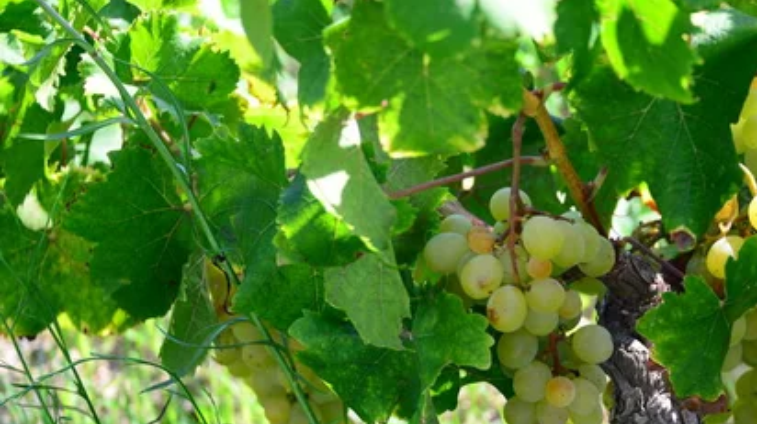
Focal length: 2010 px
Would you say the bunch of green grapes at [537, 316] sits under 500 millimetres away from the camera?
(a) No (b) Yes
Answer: a
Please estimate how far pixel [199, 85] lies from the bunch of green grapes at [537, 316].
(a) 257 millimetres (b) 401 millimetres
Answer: a
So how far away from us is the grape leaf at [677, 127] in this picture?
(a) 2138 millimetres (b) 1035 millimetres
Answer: b
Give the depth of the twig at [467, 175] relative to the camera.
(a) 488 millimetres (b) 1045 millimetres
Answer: b
